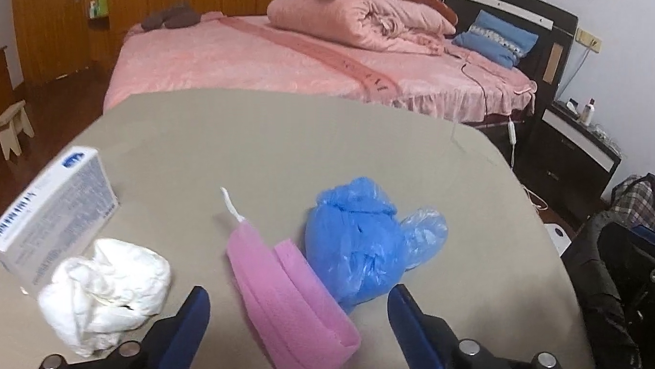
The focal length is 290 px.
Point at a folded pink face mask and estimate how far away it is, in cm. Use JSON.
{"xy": [294, 316], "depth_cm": 13.2}
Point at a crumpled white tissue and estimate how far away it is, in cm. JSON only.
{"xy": [107, 297], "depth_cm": 13.0}
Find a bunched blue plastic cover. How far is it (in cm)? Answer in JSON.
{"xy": [356, 239], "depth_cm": 15.6}
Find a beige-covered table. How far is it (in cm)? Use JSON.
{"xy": [299, 134], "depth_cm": 30.4}
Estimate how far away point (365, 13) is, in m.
0.863
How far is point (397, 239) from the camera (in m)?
0.165
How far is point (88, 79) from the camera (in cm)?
213.1
